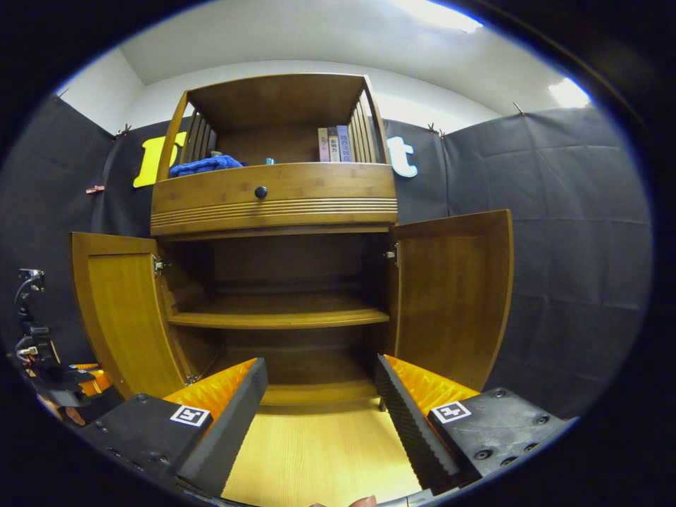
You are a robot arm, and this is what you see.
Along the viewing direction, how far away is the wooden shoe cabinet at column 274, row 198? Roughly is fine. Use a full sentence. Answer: The wooden shoe cabinet at column 274, row 198 has a depth from the camera of 0.43 m.
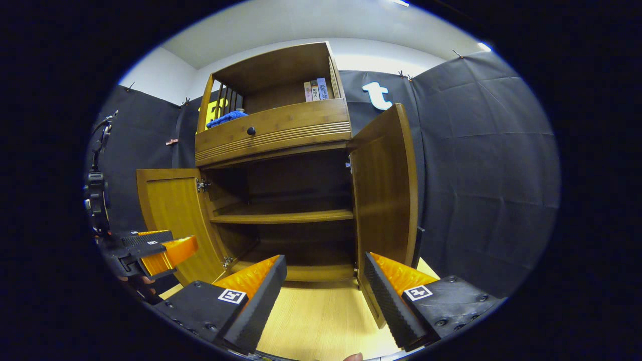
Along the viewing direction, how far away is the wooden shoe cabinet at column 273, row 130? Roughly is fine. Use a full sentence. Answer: The wooden shoe cabinet at column 273, row 130 has a depth from the camera of 0.43 m.
